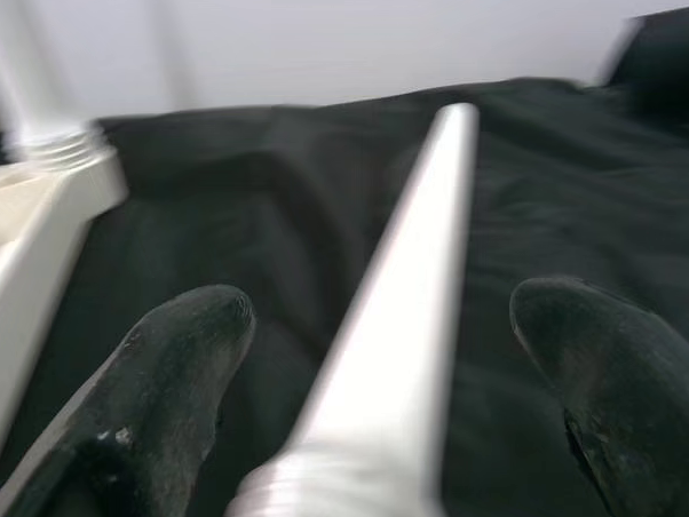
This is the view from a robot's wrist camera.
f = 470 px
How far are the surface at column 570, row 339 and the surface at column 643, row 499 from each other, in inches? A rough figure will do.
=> About 1 inch
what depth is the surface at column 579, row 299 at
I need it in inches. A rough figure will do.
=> About 3 inches
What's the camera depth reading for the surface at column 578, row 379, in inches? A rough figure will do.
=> About 3 inches
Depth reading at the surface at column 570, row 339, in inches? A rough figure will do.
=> About 3 inches
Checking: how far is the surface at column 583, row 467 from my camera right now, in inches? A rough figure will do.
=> About 3 inches
